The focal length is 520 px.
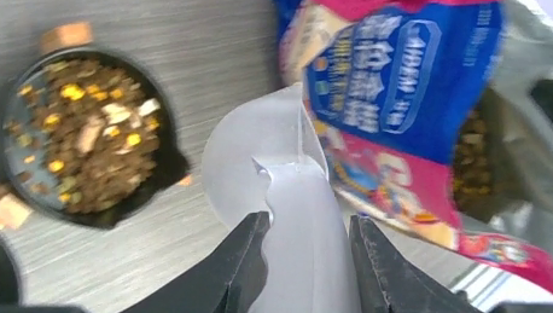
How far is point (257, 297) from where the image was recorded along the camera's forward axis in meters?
0.108

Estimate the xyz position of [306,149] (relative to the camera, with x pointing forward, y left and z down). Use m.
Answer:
(0.180, -0.011, -0.002)

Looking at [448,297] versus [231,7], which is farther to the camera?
[231,7]

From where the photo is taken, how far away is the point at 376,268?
3.74 inches

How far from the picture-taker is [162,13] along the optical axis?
0.473m

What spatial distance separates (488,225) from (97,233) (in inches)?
12.55

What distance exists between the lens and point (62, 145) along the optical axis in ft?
1.256

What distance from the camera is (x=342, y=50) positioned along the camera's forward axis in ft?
1.335

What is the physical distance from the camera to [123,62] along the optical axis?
15.62 inches

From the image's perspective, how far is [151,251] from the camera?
1.523ft

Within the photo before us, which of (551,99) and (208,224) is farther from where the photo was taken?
(208,224)

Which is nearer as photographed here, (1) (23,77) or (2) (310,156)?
(2) (310,156)

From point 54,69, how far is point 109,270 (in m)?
0.166

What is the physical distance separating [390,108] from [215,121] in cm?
21.4

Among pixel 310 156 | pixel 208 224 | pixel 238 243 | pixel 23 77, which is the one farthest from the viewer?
pixel 208 224

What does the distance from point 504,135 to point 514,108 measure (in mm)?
59

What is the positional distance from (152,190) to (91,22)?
146 millimetres

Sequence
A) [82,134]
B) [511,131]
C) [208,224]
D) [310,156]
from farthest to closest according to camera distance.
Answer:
[208,224] > [511,131] > [82,134] > [310,156]

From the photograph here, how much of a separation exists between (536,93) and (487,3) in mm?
112

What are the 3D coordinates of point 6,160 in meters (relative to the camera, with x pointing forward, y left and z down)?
(0.348, 0.173, 0.002)

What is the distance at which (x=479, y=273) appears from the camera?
0.846 metres

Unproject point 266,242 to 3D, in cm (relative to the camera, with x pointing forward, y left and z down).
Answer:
(13.6, 0.2, 2.2)

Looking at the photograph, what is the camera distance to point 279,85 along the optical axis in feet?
1.850
